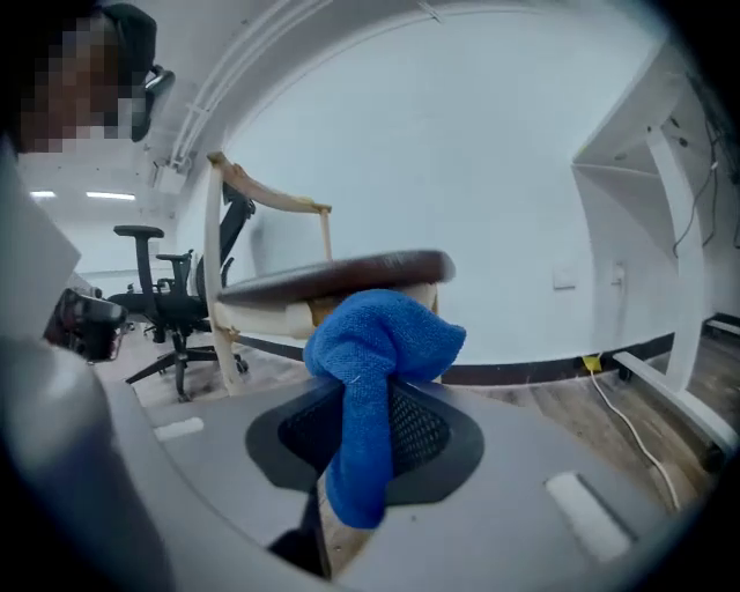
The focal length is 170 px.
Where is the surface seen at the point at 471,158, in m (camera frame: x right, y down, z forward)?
(0.370, -0.486, 0.497)

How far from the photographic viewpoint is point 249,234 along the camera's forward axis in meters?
1.129

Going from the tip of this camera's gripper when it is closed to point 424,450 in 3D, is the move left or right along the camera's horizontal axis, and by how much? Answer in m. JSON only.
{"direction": "right", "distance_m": 0.032}

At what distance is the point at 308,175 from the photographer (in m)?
0.835

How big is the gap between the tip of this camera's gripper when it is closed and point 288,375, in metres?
0.894

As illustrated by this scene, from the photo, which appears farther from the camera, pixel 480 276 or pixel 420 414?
pixel 480 276

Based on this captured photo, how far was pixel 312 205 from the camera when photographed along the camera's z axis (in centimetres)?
51.7

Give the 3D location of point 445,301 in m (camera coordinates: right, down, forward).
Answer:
(0.269, 0.035, 0.592)

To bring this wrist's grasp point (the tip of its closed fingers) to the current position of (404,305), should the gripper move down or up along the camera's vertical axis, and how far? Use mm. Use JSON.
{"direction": "up", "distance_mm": 44}

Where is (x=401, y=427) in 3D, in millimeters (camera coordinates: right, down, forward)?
(17, 75, 82)

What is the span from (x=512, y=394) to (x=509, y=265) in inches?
17.21

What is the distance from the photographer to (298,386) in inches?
3.11

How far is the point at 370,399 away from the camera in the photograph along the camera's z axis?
0.090 m

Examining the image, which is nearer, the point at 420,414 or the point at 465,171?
the point at 420,414

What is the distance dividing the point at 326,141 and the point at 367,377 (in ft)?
3.683

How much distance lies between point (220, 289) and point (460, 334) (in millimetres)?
337

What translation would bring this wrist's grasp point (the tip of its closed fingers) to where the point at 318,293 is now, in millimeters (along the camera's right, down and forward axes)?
(-34, -52, 28)

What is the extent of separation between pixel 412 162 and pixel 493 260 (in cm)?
48.5

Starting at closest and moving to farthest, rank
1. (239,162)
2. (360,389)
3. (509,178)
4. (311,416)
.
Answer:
(311,416) < (360,389) < (509,178) < (239,162)

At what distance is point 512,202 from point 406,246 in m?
0.413

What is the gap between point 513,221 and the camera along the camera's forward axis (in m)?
0.464

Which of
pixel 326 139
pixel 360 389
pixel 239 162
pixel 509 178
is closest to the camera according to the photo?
pixel 360 389

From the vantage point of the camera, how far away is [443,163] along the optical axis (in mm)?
544

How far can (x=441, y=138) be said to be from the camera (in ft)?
1.742

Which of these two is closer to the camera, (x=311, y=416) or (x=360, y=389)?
(x=311, y=416)

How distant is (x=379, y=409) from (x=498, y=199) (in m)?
0.697

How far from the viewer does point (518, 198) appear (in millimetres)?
446
